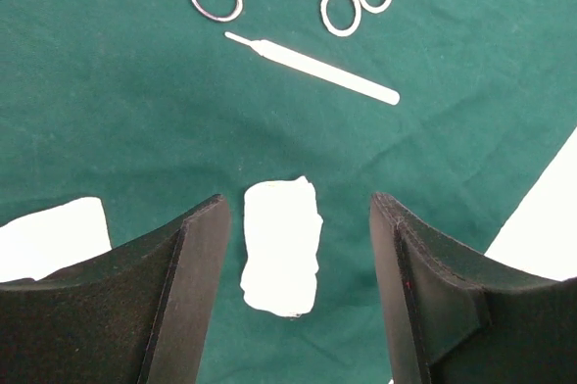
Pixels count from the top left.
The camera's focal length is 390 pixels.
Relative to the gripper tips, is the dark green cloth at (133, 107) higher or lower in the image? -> higher
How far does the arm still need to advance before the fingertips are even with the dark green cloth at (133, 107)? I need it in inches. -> 2.5 in
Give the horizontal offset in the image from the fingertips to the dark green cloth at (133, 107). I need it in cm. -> left by 8.6 cm
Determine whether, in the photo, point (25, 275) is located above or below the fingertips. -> below
